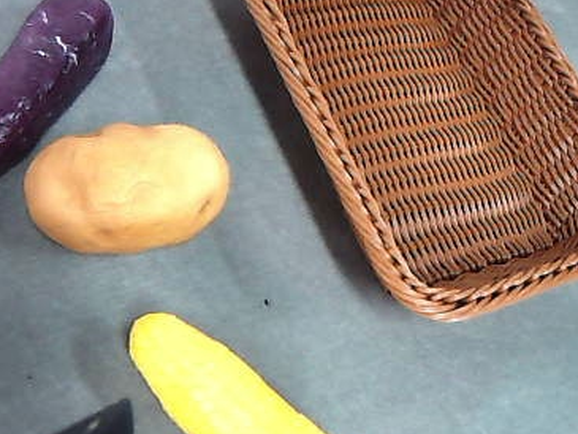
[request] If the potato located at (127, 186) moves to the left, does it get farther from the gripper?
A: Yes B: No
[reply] A
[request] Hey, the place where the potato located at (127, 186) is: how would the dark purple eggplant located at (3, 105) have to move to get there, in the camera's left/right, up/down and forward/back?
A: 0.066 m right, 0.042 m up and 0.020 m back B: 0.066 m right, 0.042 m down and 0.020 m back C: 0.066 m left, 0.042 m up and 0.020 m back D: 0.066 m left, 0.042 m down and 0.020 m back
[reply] B
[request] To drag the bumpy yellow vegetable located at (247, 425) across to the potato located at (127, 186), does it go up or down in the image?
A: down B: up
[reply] B
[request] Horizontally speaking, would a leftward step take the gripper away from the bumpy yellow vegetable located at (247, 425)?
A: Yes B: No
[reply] B
